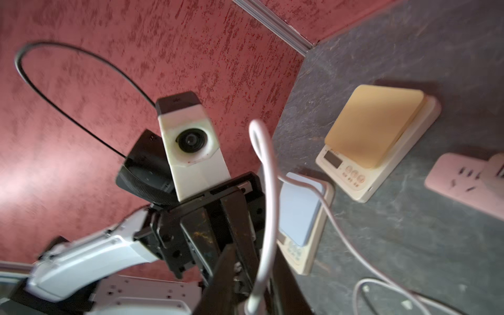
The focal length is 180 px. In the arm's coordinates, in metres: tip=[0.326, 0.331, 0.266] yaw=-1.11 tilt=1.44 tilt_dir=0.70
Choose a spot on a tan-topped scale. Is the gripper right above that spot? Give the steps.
Tan-topped scale: at (376, 122)
Where the gripper would land: (465, 309)
Error right in the image ≈ 0.054 m, ignoring height (the point only appears left of the landing spot because of the viewpoint)
Error up in the image ≈ 0.214 m
Image right, in the arm's axes = (cos(yaw), sin(yaw)) = (cos(-1.11), sin(-1.11)) = (0.445, -0.896)
Image up, in the arm's axes = (-sin(yaw), cos(yaw)) = (0.896, 0.445)
Move = error right * image right + error up * image up = 0.054 * (0.445, -0.896) + 0.214 * (0.896, 0.445) = (0.216, 0.047) m
New position = tip + move = (0.326, 0.331) + (0.216, 0.047) = (0.542, 0.378) m
Distance to move = sqrt(0.216^2 + 0.047^2) = 0.221 m
Lined up (within 0.02 m)? 0.221 >= 0.02, so no
